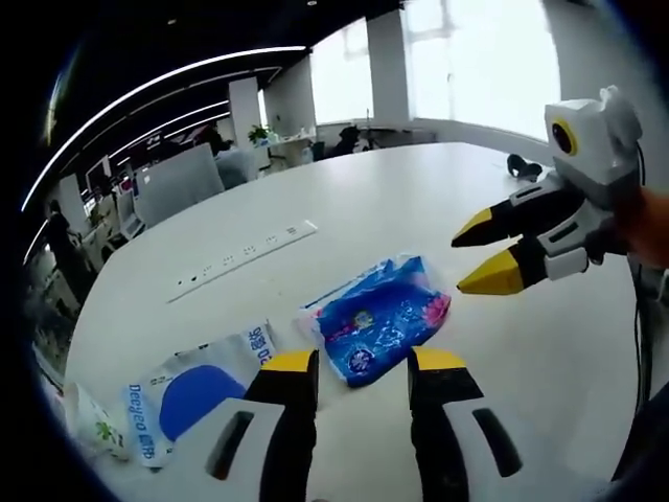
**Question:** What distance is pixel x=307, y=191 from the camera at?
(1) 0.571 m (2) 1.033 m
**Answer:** 1

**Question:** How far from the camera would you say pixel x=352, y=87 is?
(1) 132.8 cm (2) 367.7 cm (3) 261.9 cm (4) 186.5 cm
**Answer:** 3

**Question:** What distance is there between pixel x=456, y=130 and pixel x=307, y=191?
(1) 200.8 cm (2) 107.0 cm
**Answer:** 1

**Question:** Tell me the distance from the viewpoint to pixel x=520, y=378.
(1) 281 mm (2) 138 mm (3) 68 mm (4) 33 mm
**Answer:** 2

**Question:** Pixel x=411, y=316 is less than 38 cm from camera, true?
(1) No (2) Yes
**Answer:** 2

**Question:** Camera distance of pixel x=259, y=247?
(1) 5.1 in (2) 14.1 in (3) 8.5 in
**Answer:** 2

